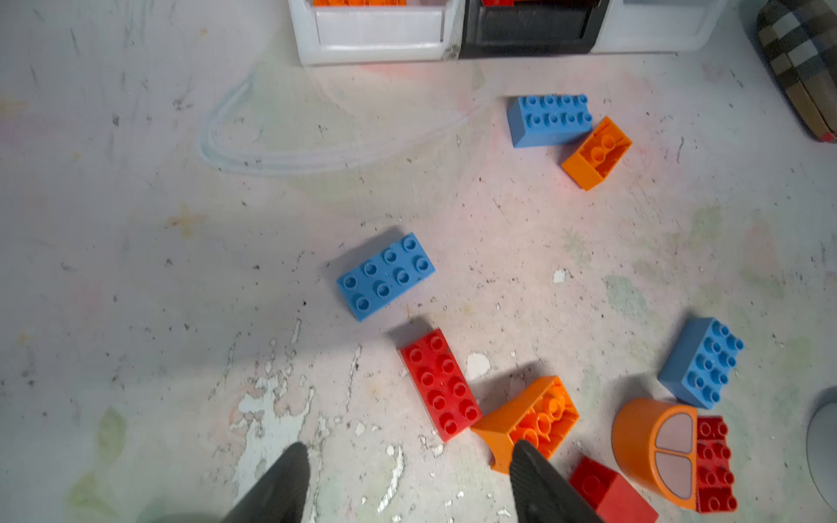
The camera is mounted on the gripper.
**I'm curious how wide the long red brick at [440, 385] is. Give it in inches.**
1.2 inches

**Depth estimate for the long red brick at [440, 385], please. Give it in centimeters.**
19.6 centimeters

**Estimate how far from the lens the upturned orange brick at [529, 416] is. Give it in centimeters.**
20.0 centimeters

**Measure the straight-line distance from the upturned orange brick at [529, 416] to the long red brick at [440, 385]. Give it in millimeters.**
65 millimeters

